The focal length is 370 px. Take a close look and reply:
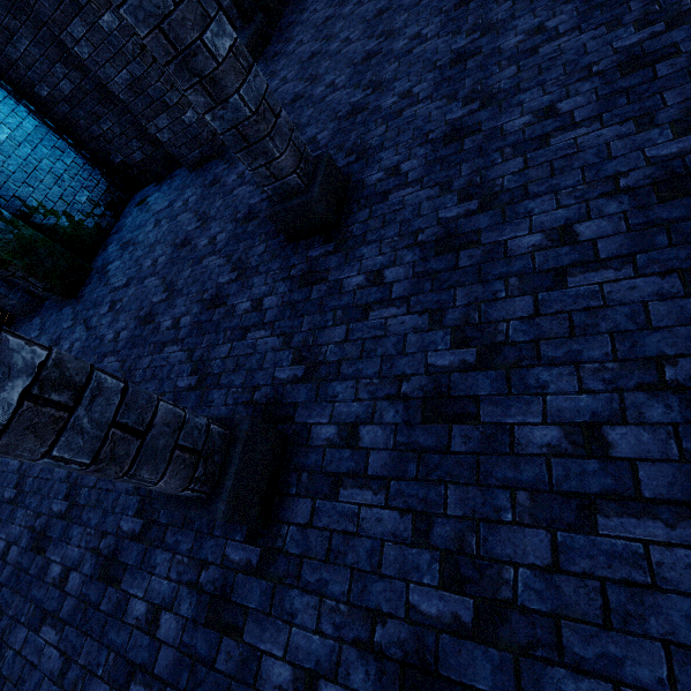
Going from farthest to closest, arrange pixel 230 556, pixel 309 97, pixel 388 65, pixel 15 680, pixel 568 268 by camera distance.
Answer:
pixel 309 97 → pixel 388 65 → pixel 15 680 → pixel 230 556 → pixel 568 268

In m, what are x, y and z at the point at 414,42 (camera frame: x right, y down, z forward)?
(1.00, -4.40, 5.49)

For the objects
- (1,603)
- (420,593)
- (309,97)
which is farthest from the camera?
(309,97)

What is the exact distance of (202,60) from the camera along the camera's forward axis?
117 inches

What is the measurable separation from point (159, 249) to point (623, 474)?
7.10m

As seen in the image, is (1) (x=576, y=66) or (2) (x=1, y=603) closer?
(1) (x=576, y=66)

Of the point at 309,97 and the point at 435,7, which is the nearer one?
the point at 435,7

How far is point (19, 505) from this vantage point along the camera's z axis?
15.4ft

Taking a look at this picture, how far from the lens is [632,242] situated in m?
2.42

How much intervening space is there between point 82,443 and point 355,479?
1631mm

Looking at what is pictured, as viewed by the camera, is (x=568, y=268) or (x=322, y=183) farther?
(x=322, y=183)

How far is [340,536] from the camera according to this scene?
2.40 m

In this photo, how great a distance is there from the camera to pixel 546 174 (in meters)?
3.05

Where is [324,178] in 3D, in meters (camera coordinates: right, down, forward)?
(-0.22, -1.76, 3.96)

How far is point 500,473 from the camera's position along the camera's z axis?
2.13 m

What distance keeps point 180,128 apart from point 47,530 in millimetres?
6829

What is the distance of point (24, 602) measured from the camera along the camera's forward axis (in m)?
3.69

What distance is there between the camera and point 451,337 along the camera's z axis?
2.74 m

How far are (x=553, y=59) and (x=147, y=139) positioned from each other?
25.2ft

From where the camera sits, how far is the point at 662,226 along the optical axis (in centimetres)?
237

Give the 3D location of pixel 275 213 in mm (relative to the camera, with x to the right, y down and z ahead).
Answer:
(-773, -1436, 4082)

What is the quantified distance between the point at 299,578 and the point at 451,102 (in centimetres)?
490

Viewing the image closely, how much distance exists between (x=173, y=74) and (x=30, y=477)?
526 cm
